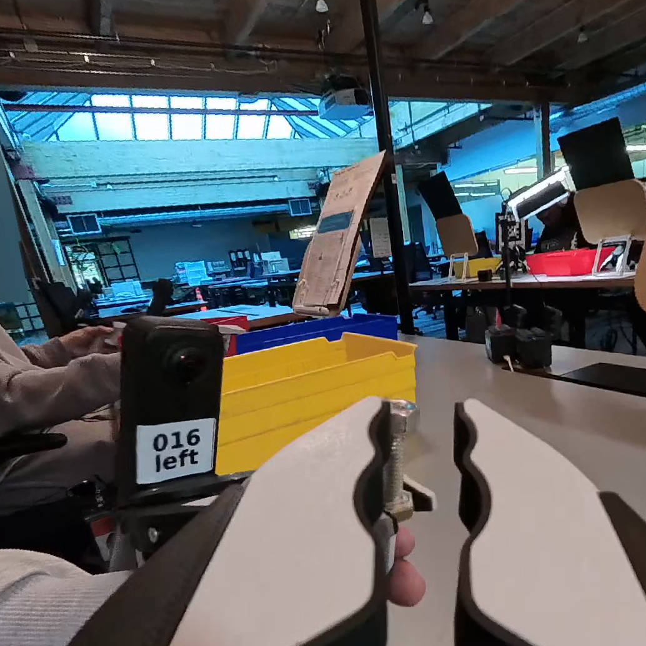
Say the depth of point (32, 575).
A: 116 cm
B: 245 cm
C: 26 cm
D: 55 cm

C: 26 cm

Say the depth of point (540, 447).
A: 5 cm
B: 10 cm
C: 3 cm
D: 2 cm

B: 10 cm

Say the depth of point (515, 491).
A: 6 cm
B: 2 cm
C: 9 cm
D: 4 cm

C: 9 cm

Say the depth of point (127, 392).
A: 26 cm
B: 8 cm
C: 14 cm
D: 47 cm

A: 26 cm

